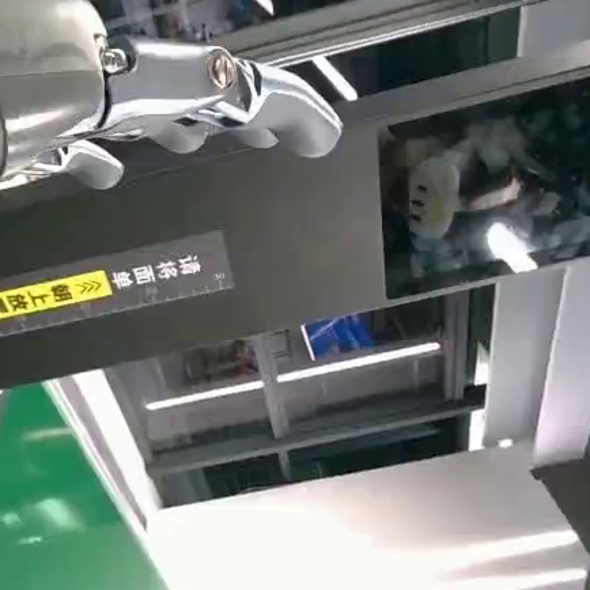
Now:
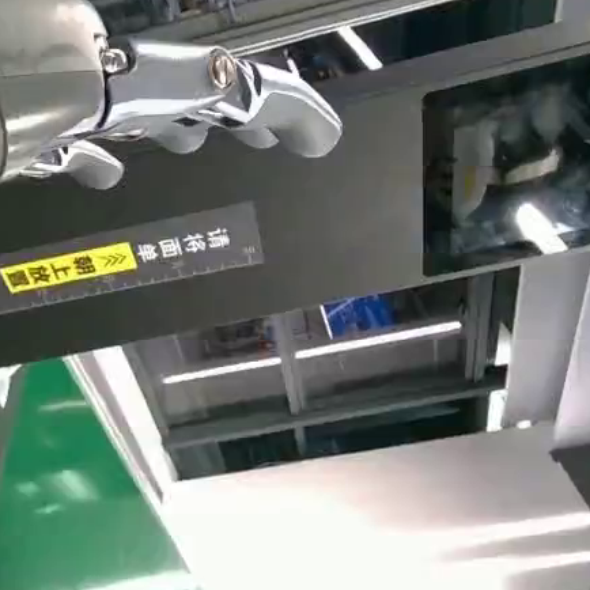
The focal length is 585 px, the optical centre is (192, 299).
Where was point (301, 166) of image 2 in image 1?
[266, 196]
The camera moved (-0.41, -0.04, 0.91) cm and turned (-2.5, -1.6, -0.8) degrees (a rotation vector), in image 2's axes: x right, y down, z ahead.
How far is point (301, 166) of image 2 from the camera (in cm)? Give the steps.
In image 1: (266, 196)
Lens distortion: small
Corrected for the turn = (266, 196) rotated by (2.5, 1.6, 0.8) degrees = (285, 170)
Disparity in x = 285 − 301 = -16 px
Pixels from centre = 285 − 192 = 93 px
Depth = (focal length × move right − pixels from centre × move ahead) / disparity = (585 × (-0.41) − 93 × 0.91) / (-16) = (-239.85 − 84.63) / (-16) = -324.48 / (-16) = 20.3 cm
